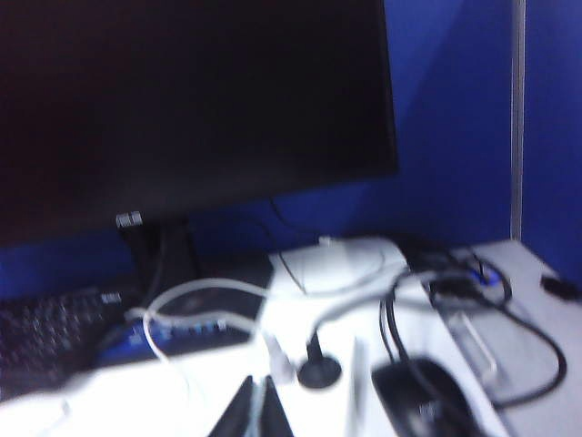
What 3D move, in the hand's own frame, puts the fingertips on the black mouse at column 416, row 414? Right: 9.5cm; down: 20.3cm; forward: 12.5cm
